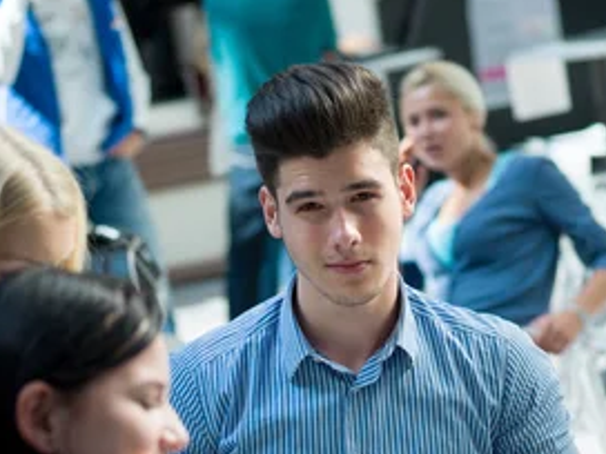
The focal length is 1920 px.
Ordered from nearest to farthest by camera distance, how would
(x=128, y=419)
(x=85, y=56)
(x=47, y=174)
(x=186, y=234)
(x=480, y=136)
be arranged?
(x=128, y=419) < (x=47, y=174) < (x=480, y=136) < (x=85, y=56) < (x=186, y=234)

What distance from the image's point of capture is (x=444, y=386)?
250 centimetres

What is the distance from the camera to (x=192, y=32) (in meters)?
10.3

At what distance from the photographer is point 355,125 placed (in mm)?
2586

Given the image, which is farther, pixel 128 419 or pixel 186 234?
pixel 186 234

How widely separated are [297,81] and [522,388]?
51 centimetres

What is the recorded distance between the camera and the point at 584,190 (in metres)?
8.74

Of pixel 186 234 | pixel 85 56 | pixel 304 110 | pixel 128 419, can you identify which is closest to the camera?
pixel 128 419

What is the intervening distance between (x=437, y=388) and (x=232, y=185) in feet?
12.3

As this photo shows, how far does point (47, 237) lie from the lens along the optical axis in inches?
84.6

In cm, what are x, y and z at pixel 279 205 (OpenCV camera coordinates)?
(-3, -3, 263)

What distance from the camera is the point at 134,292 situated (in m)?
1.59

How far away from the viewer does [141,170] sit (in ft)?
32.9

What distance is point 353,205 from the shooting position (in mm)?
2566

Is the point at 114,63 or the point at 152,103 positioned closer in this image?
the point at 114,63

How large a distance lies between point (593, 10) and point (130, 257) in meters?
7.42

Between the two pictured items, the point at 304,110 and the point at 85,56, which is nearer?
the point at 304,110

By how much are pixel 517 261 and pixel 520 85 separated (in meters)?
3.61

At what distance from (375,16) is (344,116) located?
26.3 feet

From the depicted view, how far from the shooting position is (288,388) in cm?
251

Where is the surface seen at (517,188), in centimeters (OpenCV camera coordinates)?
(51, -9, 457)

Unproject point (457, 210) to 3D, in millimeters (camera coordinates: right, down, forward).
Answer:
(375, -41, 4645)

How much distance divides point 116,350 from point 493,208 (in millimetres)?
3091
